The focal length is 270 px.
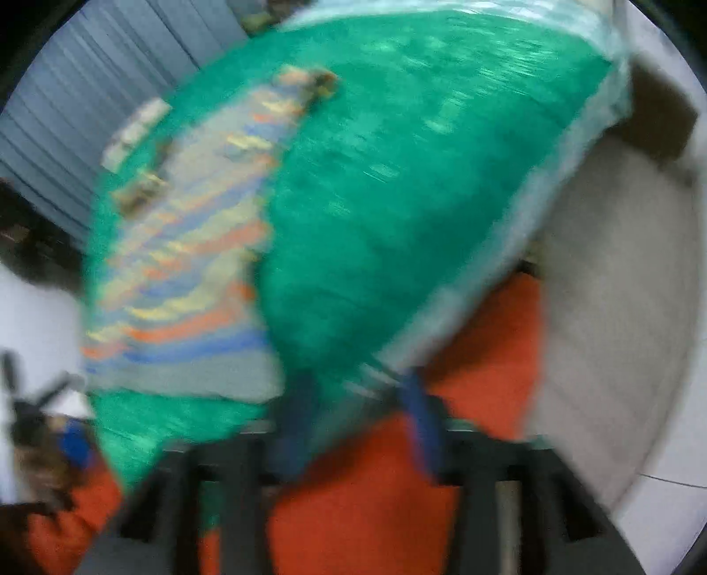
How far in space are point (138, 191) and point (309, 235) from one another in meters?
0.412

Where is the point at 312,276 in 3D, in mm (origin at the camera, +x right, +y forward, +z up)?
(-30, 180, 18)

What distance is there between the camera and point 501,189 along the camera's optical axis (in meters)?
0.208

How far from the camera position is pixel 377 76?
0.279 meters

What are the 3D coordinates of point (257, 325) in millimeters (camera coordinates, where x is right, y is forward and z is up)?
(-70, 182, -16)

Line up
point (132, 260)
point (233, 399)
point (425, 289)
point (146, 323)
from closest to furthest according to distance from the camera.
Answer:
point (233, 399) → point (425, 289) → point (146, 323) → point (132, 260)

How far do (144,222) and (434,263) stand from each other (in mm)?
448

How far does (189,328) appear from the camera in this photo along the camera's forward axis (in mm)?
206

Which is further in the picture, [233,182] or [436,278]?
[233,182]

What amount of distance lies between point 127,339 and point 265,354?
8.94 inches

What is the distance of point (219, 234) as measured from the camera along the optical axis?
0.236 m

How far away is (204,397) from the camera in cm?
17.5

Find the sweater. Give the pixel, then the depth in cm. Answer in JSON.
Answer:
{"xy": [186, 266], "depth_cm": 24.2}

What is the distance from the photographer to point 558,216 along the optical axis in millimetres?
624

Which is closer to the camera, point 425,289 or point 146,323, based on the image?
point 425,289

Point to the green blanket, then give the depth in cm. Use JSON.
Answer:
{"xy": [398, 177], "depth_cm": 19.0}

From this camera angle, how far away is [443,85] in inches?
9.01

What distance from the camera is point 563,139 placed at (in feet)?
0.744

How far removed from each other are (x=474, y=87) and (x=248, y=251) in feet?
0.995
